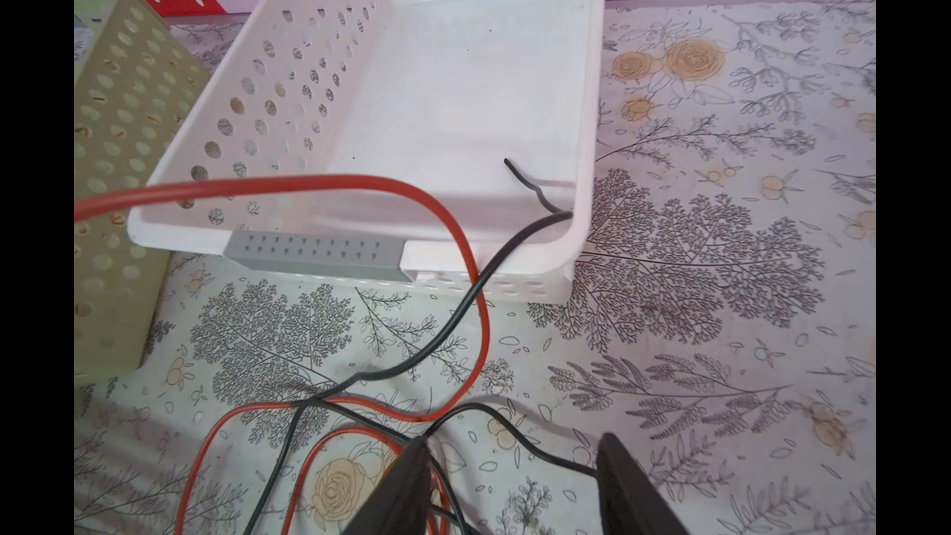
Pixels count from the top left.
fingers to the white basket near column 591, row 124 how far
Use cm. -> 10.7 cm
